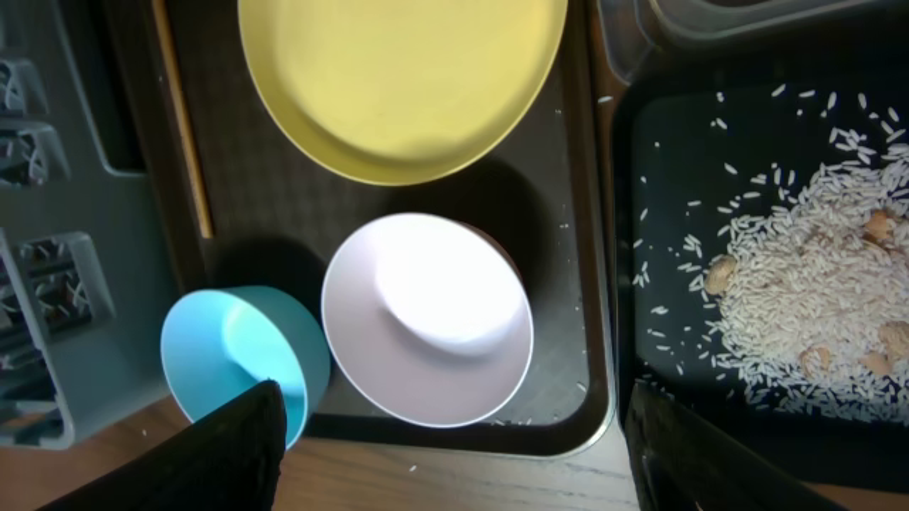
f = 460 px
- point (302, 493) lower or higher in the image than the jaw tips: lower
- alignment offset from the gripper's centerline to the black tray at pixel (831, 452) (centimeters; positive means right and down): +19.3, +11.6
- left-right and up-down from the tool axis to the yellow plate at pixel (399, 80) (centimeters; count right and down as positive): -3.0, -5.2
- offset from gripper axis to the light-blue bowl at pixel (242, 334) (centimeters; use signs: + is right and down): -15.9, +12.8
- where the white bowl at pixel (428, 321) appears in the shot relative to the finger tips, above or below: above
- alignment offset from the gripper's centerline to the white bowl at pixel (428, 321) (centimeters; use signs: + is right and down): -1.5, +8.9
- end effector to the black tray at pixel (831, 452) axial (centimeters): 9.8
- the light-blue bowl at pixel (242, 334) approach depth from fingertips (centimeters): 21.7
